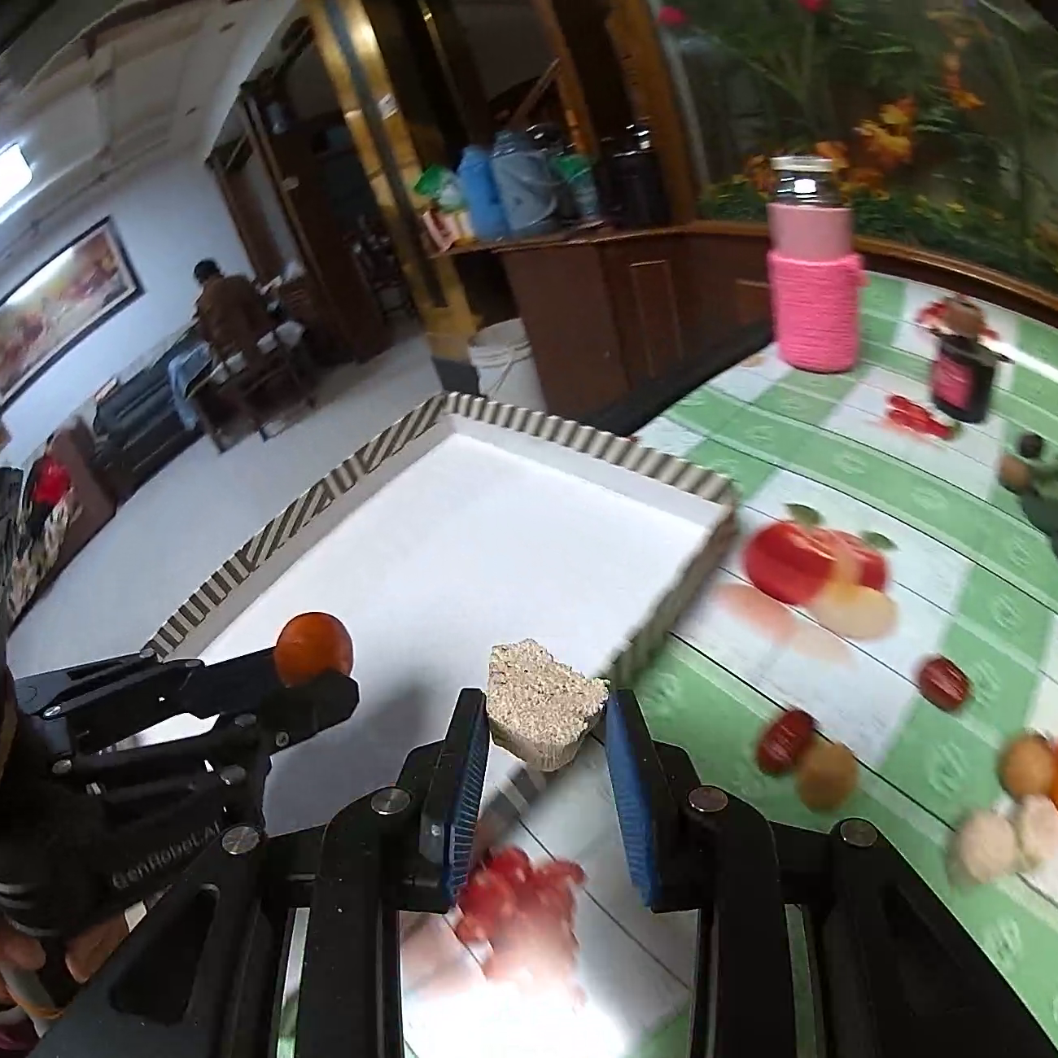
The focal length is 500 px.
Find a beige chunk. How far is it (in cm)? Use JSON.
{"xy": [544, 706], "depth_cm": 11.5}
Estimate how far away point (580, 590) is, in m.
0.25
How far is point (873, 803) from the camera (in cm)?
14.5
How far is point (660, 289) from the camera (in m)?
1.21
